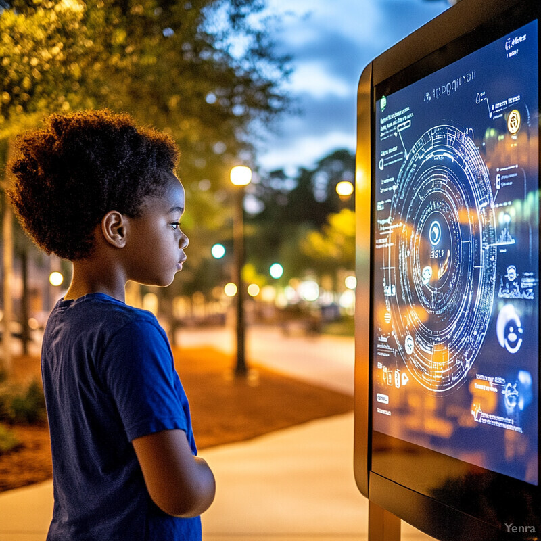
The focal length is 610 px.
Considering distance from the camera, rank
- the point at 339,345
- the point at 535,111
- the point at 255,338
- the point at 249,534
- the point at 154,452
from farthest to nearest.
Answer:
1. the point at 255,338
2. the point at 339,345
3. the point at 249,534
4. the point at 535,111
5. the point at 154,452

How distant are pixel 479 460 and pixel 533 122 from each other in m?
1.04

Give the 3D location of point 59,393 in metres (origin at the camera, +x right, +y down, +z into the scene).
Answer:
(-0.55, 0.32, 1.59)

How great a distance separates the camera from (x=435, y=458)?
7.09 feet

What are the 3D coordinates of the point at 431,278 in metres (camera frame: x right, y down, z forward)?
(0.58, 0.03, 2.23)

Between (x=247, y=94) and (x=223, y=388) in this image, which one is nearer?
(x=247, y=94)

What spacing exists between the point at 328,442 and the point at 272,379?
583 centimetres

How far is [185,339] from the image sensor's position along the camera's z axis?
26.2m

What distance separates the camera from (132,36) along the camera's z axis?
5.92 m

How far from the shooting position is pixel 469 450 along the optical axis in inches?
77.7

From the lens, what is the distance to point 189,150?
10367 mm

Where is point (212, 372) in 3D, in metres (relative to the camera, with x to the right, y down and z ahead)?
(-1.35, 2.39, 14.25)

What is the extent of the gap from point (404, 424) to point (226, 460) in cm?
448

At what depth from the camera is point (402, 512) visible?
2328 millimetres

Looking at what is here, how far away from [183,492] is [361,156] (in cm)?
184

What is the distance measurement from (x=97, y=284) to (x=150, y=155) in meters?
0.38

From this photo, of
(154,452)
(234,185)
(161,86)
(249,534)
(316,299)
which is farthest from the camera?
(316,299)

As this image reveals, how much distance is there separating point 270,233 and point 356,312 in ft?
163

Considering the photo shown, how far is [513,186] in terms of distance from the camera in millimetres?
1788

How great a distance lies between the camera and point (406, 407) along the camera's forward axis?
2371 millimetres

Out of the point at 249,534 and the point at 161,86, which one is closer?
the point at 249,534

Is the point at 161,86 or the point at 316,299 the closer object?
the point at 161,86

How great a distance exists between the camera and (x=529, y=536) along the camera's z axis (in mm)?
1680
